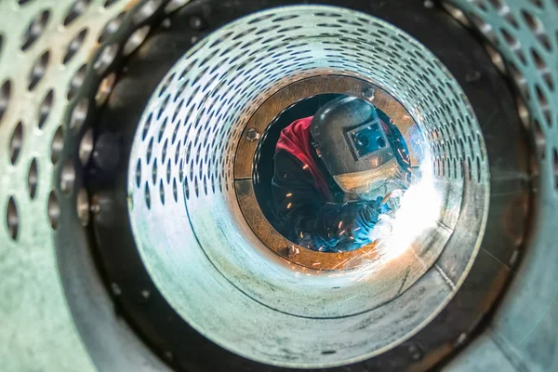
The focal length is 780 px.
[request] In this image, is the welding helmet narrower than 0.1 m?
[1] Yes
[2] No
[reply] 2
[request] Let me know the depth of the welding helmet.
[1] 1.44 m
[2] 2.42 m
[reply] 2
